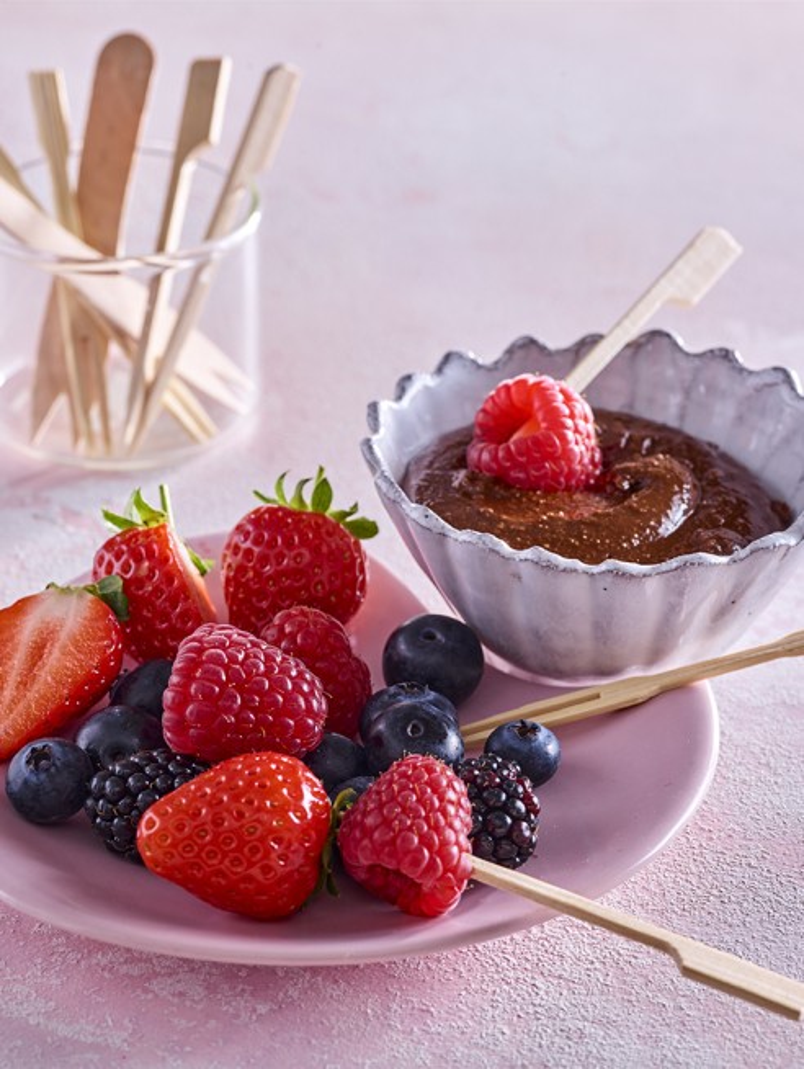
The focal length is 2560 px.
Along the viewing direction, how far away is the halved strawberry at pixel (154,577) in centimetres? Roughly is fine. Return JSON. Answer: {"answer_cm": 49}
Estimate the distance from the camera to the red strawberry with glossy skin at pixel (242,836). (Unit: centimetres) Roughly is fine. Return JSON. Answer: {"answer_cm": 43}
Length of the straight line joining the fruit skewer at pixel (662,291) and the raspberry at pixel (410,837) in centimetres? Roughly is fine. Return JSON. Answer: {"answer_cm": 17}
